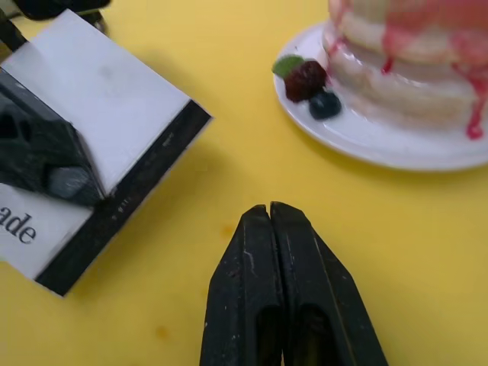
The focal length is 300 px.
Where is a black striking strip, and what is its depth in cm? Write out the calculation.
Pixel: (112, 213)
Opposite edges: (48, 288), (201, 108)
Apparent size = √((201 - 48)² + (288 - 108)²) = 236 px
True size ≈ 8.2 cm
Depth = focal length · true size / apparent size = 300 · 8.2 / 236 = 10.4 cm
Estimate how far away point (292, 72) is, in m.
0.142
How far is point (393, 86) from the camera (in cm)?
11.7
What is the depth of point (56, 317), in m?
0.102
